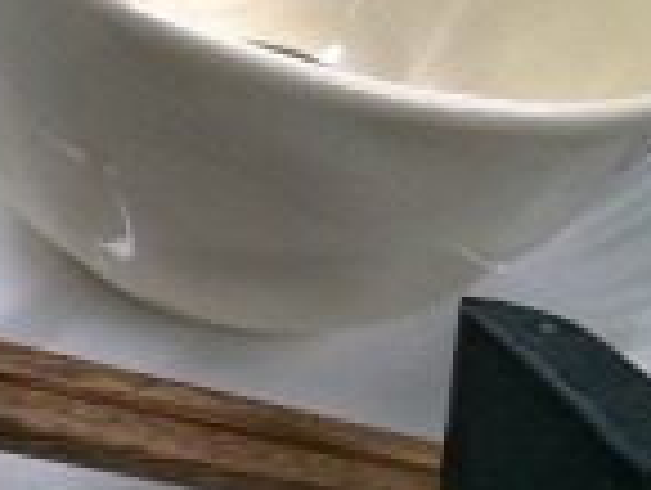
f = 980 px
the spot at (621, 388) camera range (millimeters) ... 82
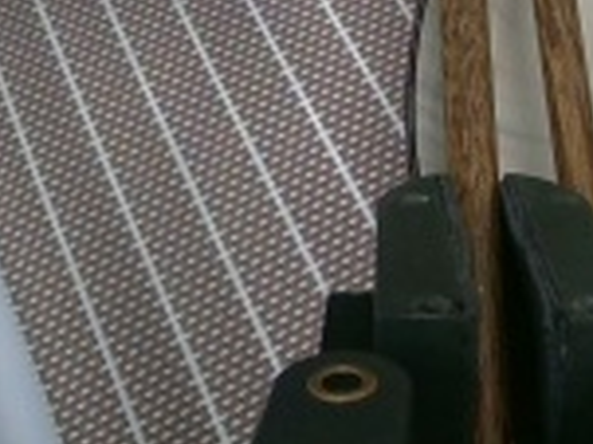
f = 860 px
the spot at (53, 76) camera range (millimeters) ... 175
